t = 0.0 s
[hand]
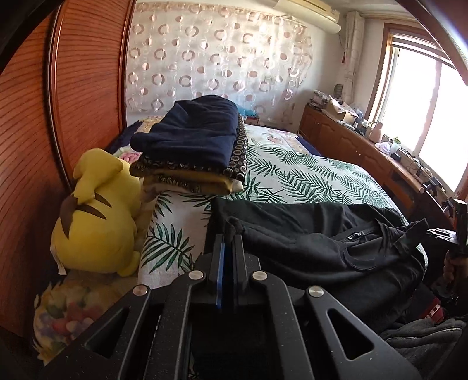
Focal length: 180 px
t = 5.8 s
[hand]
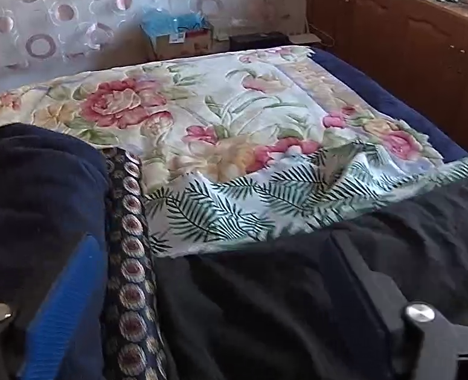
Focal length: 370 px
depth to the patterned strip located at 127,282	20.8 centimeters.
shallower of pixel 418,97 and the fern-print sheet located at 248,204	The fern-print sheet located at 248,204.
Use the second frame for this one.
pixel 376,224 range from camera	31.2 centimeters.
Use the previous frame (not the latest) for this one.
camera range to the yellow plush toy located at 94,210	31.9 centimeters.
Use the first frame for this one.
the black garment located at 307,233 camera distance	23.5 centimeters.
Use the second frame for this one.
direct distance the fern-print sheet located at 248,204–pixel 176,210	13.7 centimeters.
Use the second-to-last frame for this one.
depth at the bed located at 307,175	41.3 centimeters.
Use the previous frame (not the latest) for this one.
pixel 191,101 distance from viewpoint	39.5 centimeters.
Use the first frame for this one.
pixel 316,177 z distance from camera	41.7 centimeters.
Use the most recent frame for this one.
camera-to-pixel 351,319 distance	9.3 centimeters.
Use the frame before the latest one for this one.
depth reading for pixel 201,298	6.4 centimeters.
